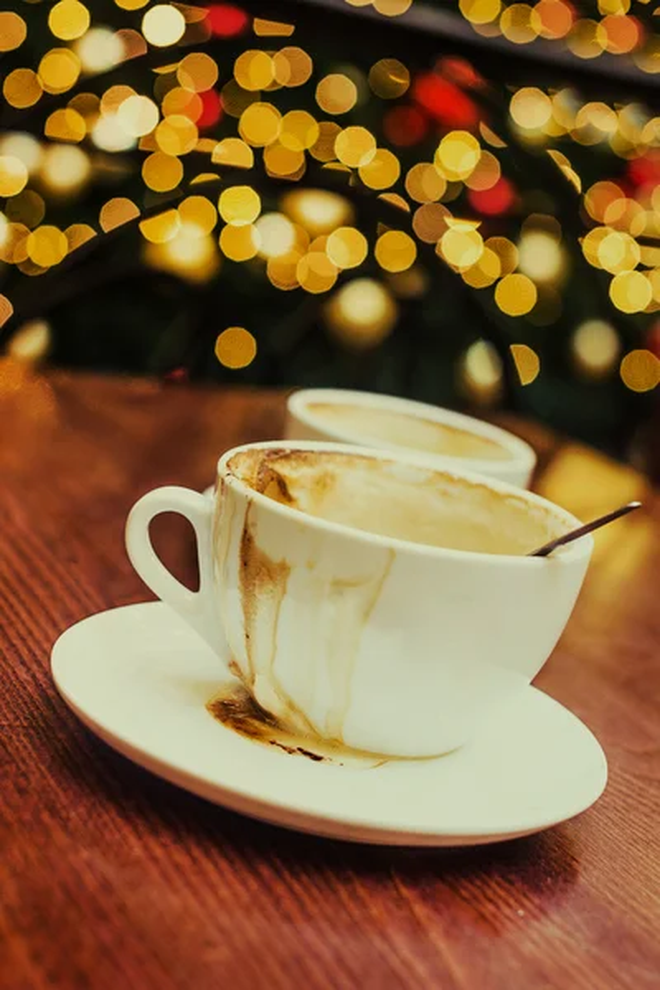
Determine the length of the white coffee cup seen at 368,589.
approx. 4 in
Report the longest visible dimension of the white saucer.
approx. 5 in
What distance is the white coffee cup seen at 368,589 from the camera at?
approx. 17 in
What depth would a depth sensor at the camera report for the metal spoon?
approx. 18 in
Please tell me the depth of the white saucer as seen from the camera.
approx. 16 in
